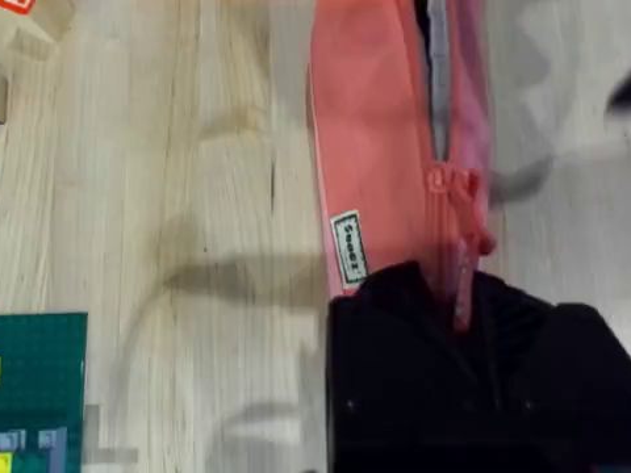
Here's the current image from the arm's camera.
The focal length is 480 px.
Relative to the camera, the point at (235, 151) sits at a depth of 29.6 cm.
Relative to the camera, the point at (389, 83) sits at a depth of 19.6 cm.
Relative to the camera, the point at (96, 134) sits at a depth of 30.3 cm.
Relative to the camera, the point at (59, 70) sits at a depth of 31.2 cm.
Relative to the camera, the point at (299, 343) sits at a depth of 27.4 cm.
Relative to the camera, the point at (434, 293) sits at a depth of 17.8 cm.
